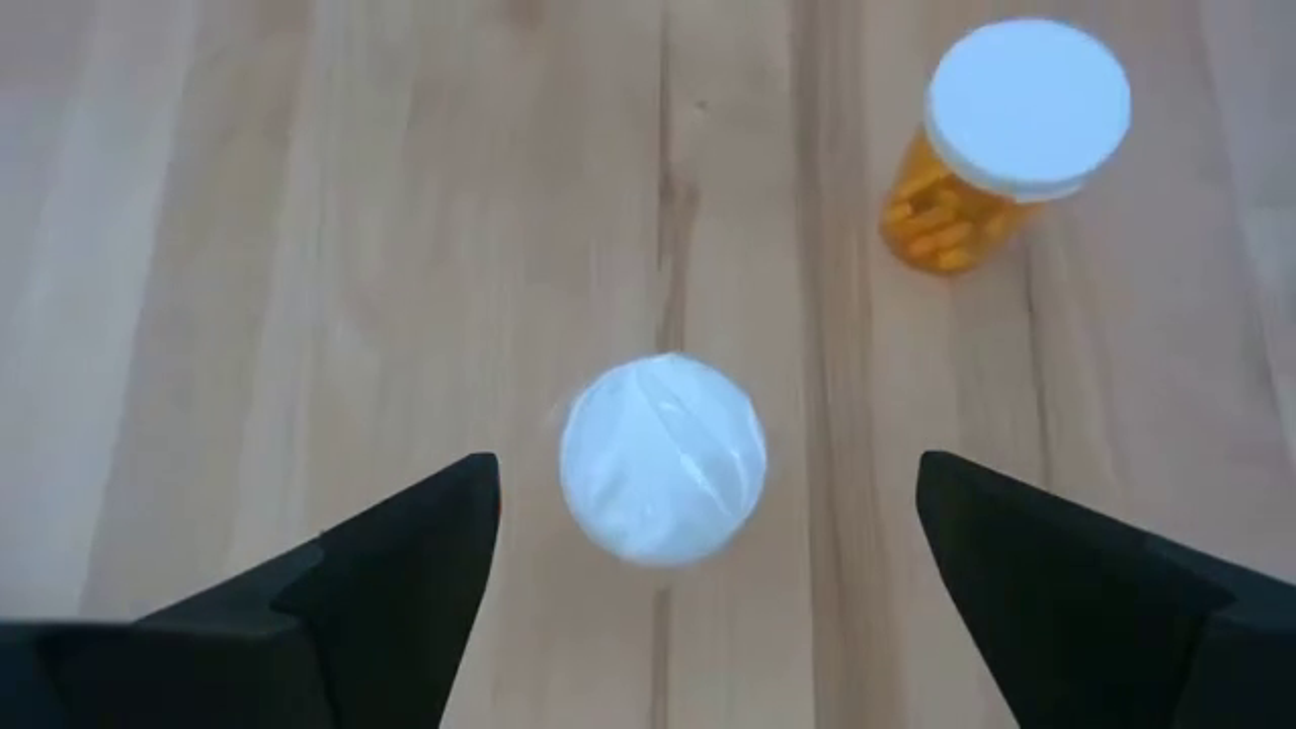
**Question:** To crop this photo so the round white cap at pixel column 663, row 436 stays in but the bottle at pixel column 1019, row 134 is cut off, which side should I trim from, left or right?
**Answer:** right

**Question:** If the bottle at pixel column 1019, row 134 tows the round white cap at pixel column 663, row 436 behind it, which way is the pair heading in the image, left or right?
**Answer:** right

